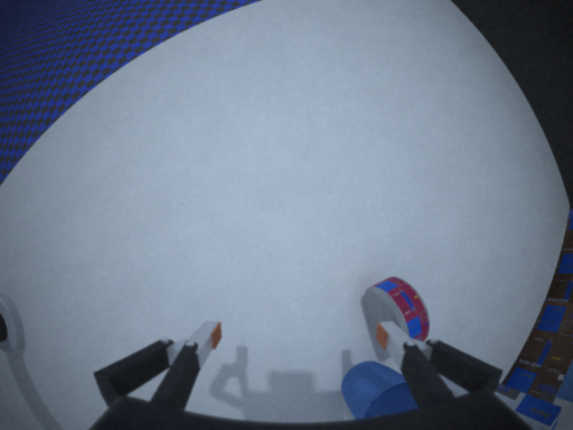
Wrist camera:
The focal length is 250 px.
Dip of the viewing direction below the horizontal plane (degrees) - 77°
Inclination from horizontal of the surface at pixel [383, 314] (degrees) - 90°
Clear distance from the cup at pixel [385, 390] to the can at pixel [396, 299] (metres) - 0.022m
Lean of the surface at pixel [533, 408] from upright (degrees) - 0°
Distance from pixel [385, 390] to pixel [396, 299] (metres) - 0.097m
